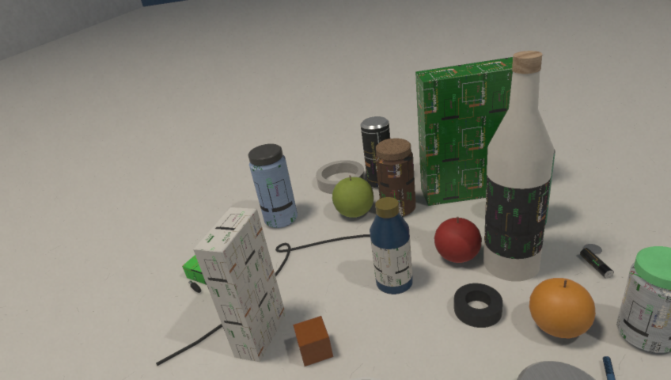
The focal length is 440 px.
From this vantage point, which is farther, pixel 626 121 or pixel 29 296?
pixel 626 121

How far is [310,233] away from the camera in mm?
777

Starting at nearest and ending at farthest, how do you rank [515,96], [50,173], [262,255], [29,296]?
[515,96], [262,255], [29,296], [50,173]

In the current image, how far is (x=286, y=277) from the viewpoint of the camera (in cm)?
68.7

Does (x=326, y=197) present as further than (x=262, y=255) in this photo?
Yes

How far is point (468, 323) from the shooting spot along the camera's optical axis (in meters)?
0.559

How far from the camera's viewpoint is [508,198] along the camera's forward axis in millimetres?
552

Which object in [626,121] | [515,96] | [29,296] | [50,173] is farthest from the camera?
[50,173]

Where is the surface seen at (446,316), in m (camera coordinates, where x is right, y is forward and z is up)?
(0.145, 0.578, -0.164)

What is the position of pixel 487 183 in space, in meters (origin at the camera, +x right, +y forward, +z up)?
(0.198, 0.577, 0.009)

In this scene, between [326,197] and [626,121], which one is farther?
[626,121]

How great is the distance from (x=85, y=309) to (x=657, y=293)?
2.482 ft

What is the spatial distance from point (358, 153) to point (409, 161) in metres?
0.303

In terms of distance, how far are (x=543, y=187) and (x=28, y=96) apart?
217.8cm

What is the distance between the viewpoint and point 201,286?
2.289 ft

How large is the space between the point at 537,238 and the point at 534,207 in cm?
5.4

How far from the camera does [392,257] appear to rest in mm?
590

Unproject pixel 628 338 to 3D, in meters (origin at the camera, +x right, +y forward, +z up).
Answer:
(0.330, 0.500, -0.167)

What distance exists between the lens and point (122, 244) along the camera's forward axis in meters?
0.833

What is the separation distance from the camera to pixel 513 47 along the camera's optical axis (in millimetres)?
1578

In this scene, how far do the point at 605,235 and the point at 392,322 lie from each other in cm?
35.8

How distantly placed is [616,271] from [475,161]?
0.865 ft

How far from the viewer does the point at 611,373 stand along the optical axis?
1.537 ft
